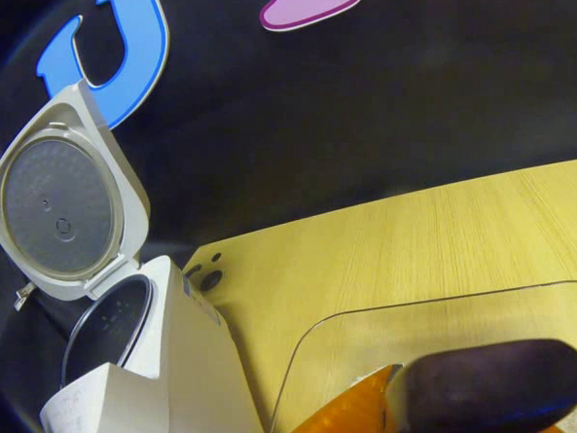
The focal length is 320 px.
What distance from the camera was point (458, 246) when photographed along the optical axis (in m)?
0.332

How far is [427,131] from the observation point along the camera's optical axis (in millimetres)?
372

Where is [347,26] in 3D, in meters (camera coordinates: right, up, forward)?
(0.039, 0.235, 0.282)

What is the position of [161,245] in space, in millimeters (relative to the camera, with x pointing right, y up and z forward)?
(-295, -64, 661)

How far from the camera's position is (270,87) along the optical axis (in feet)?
1.177

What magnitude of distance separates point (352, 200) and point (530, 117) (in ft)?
1.027

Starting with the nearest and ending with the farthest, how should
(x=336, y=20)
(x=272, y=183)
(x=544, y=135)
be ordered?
(x=336, y=20) → (x=544, y=135) → (x=272, y=183)

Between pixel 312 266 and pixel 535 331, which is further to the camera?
pixel 312 266

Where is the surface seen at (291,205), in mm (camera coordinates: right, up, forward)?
(4, 20, 530)

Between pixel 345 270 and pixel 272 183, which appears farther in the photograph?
pixel 272 183

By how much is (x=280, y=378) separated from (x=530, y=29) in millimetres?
539

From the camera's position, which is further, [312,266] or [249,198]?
[249,198]

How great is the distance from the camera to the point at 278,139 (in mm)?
422

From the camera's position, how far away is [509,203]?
34.2cm

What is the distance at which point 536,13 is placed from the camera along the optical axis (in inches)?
7.91

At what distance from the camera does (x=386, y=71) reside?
31.7 centimetres

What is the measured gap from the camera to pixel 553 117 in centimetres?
29.5

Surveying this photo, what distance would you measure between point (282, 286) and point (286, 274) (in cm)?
2.5

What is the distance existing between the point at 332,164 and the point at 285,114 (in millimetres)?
113

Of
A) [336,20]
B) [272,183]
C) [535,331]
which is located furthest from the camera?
[272,183]

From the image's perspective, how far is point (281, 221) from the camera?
1.855ft

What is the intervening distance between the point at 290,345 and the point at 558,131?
49.2cm

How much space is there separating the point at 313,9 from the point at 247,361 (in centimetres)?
45.8
